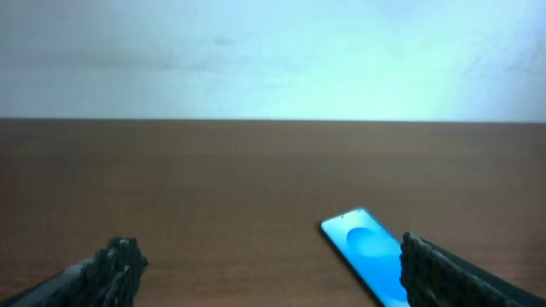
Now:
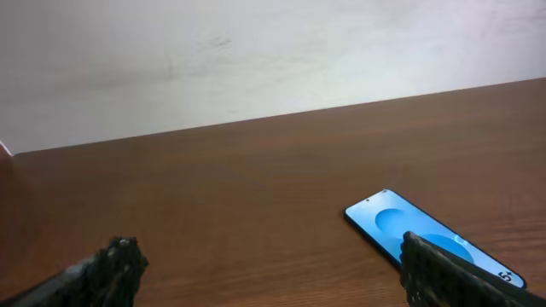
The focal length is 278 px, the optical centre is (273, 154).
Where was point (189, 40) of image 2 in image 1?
[192, 34]
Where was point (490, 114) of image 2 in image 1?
[462, 150]
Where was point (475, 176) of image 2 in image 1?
[440, 207]
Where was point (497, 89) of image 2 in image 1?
[471, 127]
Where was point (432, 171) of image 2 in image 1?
[404, 197]
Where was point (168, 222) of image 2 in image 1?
[150, 212]
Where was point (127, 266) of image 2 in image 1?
on the gripper
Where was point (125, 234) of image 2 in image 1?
[106, 219]
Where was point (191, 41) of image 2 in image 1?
[194, 35]
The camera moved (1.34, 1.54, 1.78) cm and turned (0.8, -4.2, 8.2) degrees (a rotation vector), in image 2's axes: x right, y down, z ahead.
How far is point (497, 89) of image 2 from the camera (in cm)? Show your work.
Match in image 1: (471, 127)
Lens distortion: small
Corrected for the turn = (471, 127) rotated by (-0.8, 4.2, -8.2) degrees = (497, 98)
Shift in y = 98 - 89 = 9 px, too small to triangulate
Depth ≈ 59.4 cm
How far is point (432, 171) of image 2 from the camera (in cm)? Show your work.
Match in image 1: (404, 197)
Lens distortion: small
Corrected for the turn = (404, 197) rotated by (-0.8, 4.2, -8.2) degrees = (435, 181)
Shift in y = 181 - 171 = 10 px
Pixels from centre = 181 - 154 = 27 px
Depth = (focal length · move down - pixels from centre · move ahead) / shift = (278 · 1.54 - 27 · 1.78) / 10 = (428.12 - 48.06) / 10 = 380.06 / 10 = 38.0 cm
